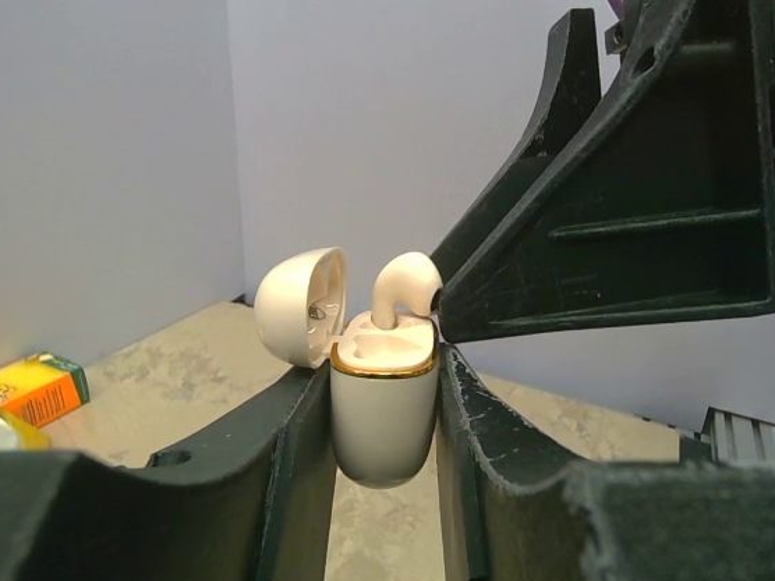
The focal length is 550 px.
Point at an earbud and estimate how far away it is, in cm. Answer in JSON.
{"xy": [407, 280], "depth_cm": 13.7}
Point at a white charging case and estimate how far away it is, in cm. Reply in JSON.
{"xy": [384, 371], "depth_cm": 10.4}
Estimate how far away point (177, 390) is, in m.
0.655
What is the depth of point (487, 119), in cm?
67.3
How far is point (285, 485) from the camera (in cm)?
7.6
